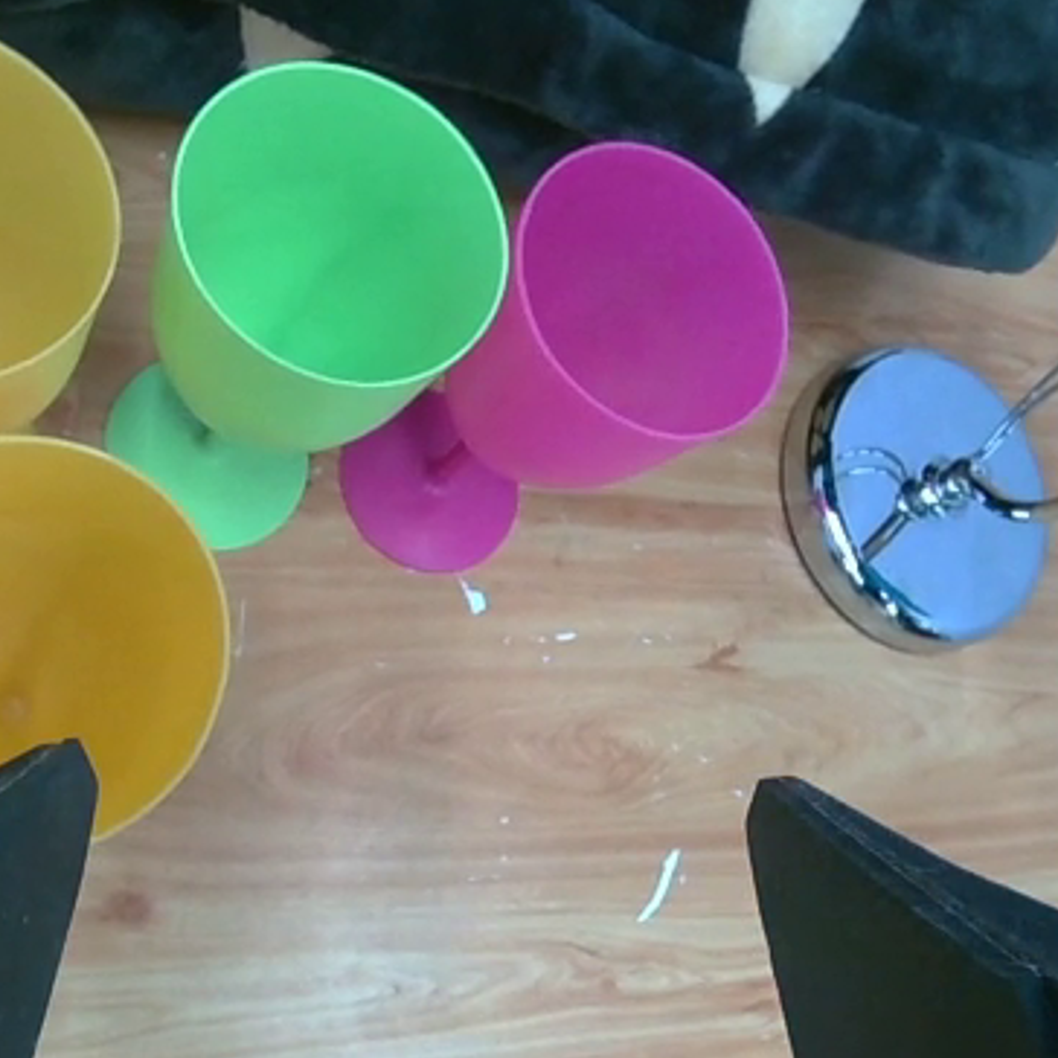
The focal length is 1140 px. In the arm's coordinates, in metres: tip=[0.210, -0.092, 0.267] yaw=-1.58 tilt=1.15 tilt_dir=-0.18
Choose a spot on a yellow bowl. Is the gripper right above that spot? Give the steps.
Yellow bowl: pixel (18, 597)
Spot straight below the gripper: (146, 867)
Offset right in the image ≈ -0.051 m
Offset up in the image ≈ 0.064 m
Image right, in the arm's axes = (cos(yaw), sin(yaw)) = (cos(-1.58), sin(-1.58)) = (-0.009, -1.000)
Image up, in the arm's axes = (-sin(yaw), cos(yaw)) = (1.000, -0.009)
Move = offset right * image right + offset up * image up = -0.051 * (-0.009, -1.000) + 0.064 * (1.000, -0.009) = (0.064, 0.050) m
New position = tip + move = (0.210, -0.092) + (0.064, 0.050) = (0.274, -0.042) m
Length of the move = sqrt(0.064^2 + 0.050^2) = 0.081 m
Lined up (within 0.02 m)? 0.081 >= 0.02, so no
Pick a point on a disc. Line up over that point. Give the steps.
Disc: pixel (239, 492)
Spot straight below the gripper: (146, 867)
Offset right in the image ≈ 0.022 m
Offset up in the image ≈ 0.136 m
Image right, in the arm's axes = (cos(yaw), sin(yaw)) = (cos(-1.58), sin(-1.58)) = (-0.009, -1.000)
Image up, in the arm's axes = (-sin(yaw), cos(yaw)) = (1.000, -0.009)
Move = offset right * image right + offset up * image up = 0.022 * (-0.009, -1.000) + 0.136 * (1.000, -0.009) = (0.136, -0.023) m
New position = tip + move = (0.210, -0.092) + (0.136, -0.023) = (0.346, -0.115) m
Length of the move = sqrt(0.136^2 + (-0.023)^2) = 0.138 m
Lined up before moving (within 0.02 m)? 0.138 >= 0.02, so no
